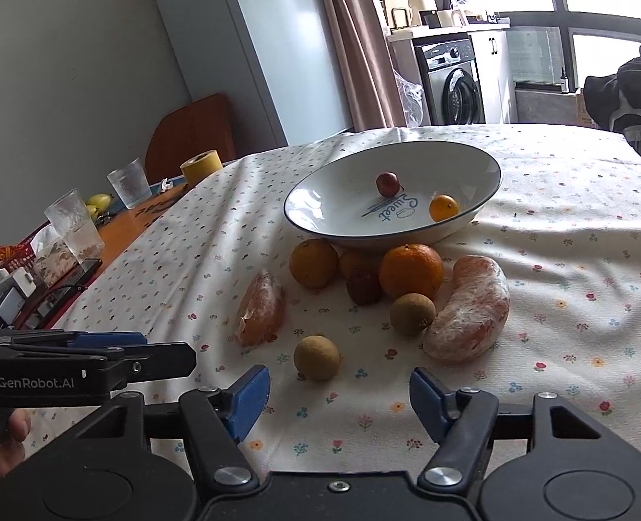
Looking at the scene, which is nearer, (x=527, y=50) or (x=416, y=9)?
(x=416, y=9)

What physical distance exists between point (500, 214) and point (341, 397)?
215 mm

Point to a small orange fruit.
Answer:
(443,208)

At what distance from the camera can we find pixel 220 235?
395 millimetres

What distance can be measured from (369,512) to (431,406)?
0.190 ft

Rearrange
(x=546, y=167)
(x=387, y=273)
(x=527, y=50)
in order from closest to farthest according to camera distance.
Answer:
(x=387, y=273), (x=546, y=167), (x=527, y=50)

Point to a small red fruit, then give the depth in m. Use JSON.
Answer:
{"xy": [386, 184], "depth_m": 0.352}

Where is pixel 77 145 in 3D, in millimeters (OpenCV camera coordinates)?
(-932, -455, 1096)

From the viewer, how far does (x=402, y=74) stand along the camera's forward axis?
4.942 feet

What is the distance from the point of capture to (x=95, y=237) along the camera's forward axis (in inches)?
21.60

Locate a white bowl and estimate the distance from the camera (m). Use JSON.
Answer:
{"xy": [329, 196], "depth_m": 0.380}

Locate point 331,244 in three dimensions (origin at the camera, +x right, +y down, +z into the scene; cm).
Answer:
(0.9, -1.2, 28.0)

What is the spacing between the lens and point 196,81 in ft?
4.149

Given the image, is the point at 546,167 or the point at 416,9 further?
the point at 416,9

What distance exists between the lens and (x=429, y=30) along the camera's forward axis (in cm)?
144.1

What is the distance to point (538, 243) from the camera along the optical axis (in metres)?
0.240

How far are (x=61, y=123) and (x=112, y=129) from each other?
8.74 inches

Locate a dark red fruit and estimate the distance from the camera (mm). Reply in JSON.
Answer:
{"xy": [362, 286], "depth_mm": 246}

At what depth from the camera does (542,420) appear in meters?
0.066

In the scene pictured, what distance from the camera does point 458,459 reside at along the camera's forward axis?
0.058 m

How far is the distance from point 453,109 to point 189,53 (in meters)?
1.331
